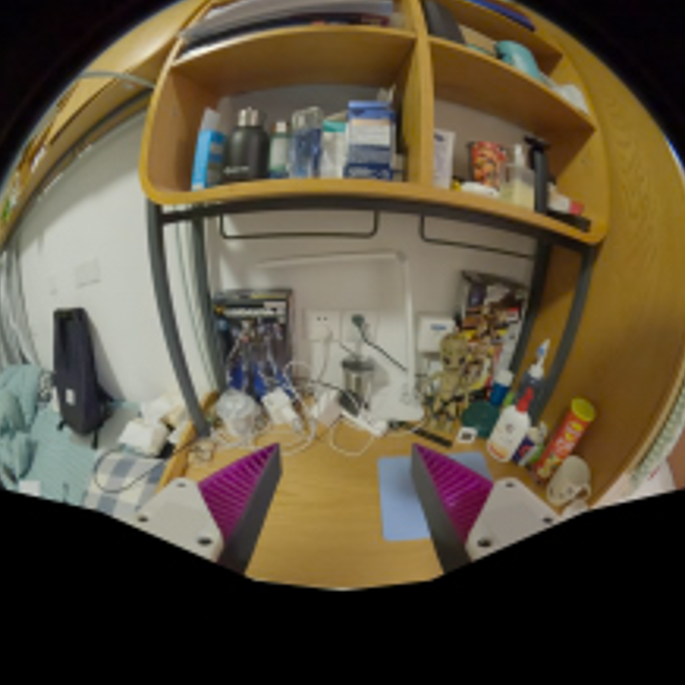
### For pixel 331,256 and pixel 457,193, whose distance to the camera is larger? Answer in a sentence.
That's pixel 331,256.

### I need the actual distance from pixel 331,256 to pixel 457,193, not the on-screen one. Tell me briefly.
Looks like 30.6 centimetres.

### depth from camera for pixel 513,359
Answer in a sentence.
The depth is 71.6 centimetres.

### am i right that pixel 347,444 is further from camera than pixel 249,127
yes

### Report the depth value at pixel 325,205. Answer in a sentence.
It's about 44.7 centimetres away.

